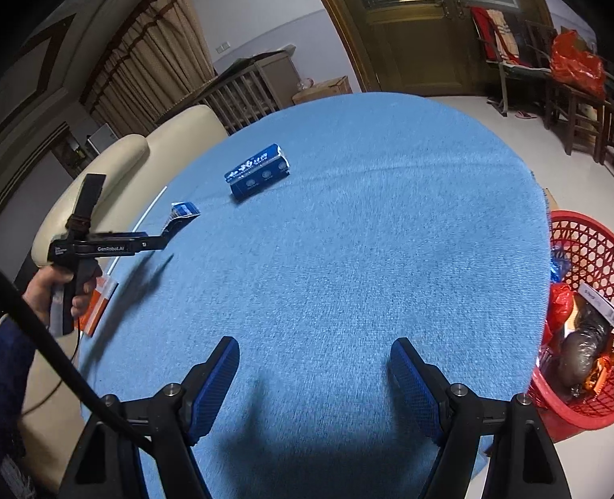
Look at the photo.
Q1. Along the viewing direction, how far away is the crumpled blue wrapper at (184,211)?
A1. Roughly 38.1 centimetres.

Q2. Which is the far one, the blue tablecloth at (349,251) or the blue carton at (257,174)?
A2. The blue carton.

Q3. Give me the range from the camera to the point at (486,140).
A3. Roughly 22.3 centimetres.

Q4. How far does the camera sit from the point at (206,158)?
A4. Roughly 63.3 centimetres.

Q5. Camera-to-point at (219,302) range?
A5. Roughly 22.2 centimetres.

